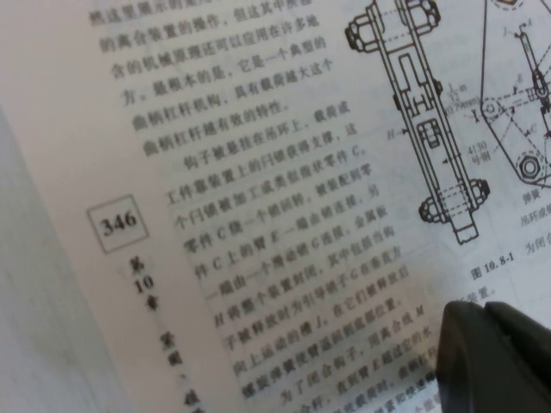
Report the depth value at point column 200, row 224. about 4.0 in
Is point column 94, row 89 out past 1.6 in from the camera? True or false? true
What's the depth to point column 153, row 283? about 3.8 in
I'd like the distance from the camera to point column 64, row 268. about 3.6 in
